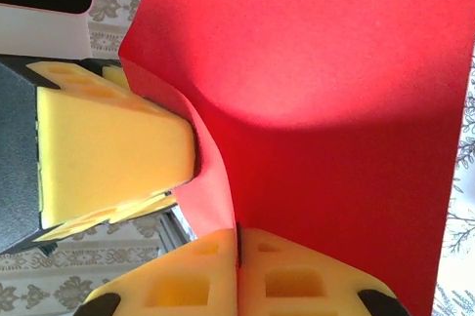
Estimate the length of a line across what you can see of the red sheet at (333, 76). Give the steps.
True span ≈ 9.0 cm
Opposite edges: (123, 43), (463, 97)
Span in pixels = √((463 - 123)² + (97 - 43)²) = 344 px
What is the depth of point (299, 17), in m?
0.09
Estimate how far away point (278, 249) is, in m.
0.08
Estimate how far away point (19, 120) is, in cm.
9.5
